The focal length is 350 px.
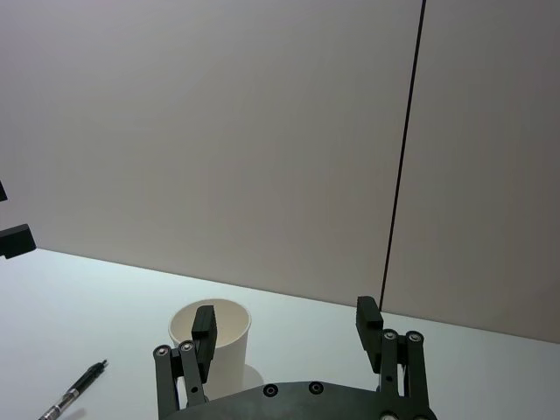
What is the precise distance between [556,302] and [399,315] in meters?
0.224

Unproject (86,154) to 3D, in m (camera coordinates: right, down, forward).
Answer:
(-0.356, -0.104, 0.636)

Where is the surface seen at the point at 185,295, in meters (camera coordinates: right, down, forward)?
(-0.161, 0.149, 0.603)

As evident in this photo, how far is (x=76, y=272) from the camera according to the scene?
0.662 m

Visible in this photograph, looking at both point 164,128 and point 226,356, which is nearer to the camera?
point 226,356

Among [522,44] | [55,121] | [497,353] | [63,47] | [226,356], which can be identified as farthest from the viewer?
[55,121]

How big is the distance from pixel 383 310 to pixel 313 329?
138mm

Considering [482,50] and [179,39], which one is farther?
[179,39]

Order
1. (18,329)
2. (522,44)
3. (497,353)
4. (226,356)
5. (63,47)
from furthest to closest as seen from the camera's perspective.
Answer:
(63,47) > (18,329) > (497,353) > (522,44) > (226,356)

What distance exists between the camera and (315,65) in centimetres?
47.5

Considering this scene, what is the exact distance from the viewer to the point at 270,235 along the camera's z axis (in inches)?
23.44

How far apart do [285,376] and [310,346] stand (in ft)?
0.205

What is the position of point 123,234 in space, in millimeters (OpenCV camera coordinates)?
(-307, 47, 683)

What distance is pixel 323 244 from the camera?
573mm

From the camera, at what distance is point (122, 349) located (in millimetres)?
487

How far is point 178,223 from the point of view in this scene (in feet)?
2.098

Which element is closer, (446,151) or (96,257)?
(446,151)

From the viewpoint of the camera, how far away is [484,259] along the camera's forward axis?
51.0cm

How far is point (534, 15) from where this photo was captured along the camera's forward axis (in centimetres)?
39.0

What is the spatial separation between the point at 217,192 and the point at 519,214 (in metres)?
0.456

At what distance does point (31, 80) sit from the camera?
1.991ft

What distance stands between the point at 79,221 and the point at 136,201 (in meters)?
0.159

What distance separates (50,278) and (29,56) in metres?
0.398
